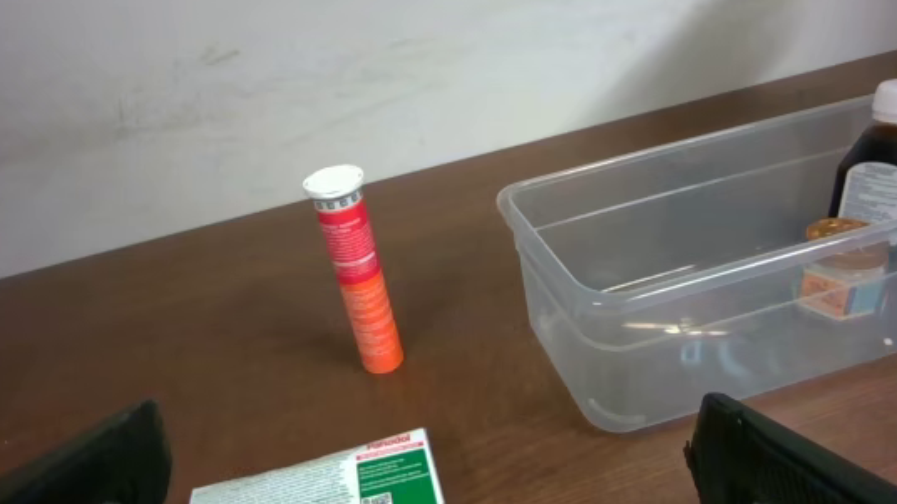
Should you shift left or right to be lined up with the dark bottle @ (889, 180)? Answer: From what I can see, right.
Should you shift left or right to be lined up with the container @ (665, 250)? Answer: From what I can see, right.
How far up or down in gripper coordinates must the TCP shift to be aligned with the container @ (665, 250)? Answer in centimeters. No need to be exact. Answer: It's 11 centimeters down.
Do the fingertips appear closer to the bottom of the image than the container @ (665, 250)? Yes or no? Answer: Yes.
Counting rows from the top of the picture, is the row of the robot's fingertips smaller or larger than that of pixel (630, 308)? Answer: The row number is larger for the robot's fingertips.
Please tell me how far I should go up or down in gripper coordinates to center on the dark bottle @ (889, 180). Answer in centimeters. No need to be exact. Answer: Move the gripper 5 centimeters down.
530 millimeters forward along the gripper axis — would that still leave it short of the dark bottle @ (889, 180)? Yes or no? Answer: No.
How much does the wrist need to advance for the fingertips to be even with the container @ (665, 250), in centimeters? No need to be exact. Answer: Roughly 27 centimeters.
